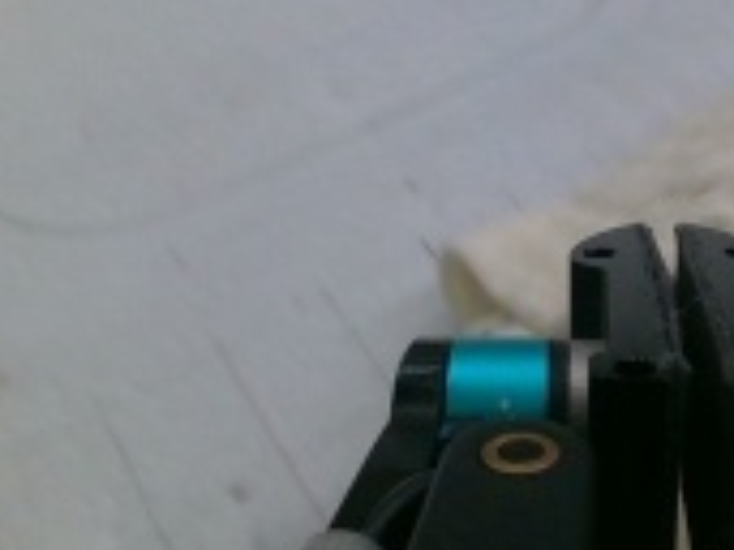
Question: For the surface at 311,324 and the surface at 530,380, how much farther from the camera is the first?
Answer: 82 millimeters

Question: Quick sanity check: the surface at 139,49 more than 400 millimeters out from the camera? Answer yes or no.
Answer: no

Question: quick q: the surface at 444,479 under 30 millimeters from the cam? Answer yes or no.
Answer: no

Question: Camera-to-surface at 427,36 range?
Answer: 207 millimeters

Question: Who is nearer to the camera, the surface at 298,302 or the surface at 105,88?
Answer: the surface at 298,302

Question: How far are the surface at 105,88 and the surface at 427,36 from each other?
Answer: 67 millimeters

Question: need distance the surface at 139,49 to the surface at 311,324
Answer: 82 millimeters

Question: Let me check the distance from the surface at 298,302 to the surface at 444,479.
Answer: 101 millimeters

